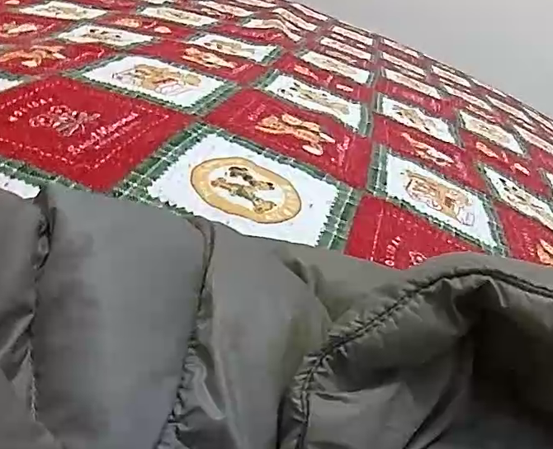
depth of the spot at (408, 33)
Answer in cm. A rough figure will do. 180 cm
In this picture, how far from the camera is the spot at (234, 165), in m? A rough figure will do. 0.27 m
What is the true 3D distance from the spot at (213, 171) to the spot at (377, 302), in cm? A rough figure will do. 16 cm
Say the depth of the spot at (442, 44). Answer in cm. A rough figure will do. 180 cm
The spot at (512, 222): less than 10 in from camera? No
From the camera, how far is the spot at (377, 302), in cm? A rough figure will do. 12 cm
